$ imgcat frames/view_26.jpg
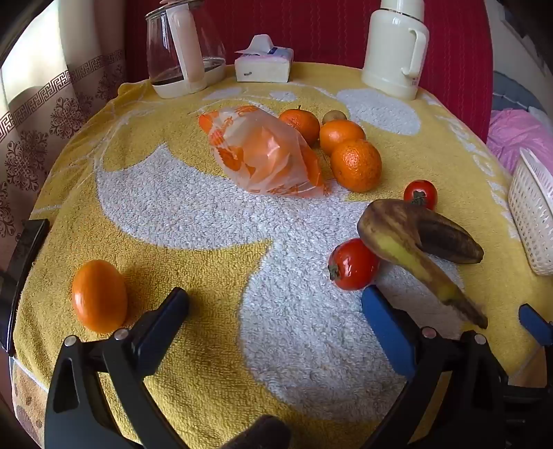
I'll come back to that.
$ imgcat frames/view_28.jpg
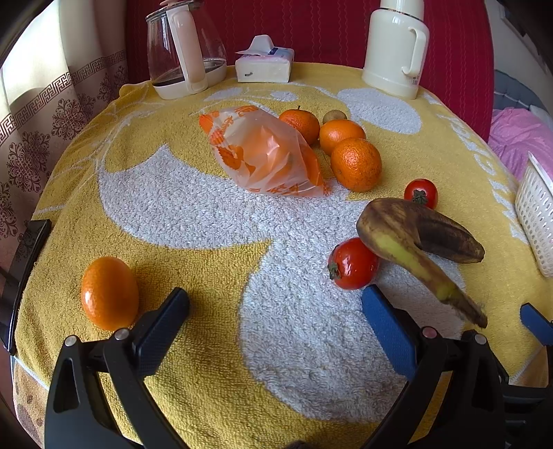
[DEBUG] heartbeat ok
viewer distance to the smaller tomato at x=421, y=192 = 12.0 cm.
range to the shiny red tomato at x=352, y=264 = 9.7 cm.
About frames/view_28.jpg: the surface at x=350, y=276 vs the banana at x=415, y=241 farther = The surface at x=350, y=276.
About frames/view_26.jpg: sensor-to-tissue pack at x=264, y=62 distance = 26.9 cm.
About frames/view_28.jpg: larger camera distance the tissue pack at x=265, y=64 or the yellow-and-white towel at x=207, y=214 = The tissue pack.
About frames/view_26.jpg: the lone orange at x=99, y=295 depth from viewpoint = 7.6 cm.
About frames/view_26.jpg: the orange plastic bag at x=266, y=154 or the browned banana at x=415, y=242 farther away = The orange plastic bag.
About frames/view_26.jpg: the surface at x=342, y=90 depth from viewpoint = 27.8 cm.
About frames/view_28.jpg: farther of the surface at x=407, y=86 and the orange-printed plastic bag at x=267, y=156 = The surface at x=407, y=86.
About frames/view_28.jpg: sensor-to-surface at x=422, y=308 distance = 9.8 cm.
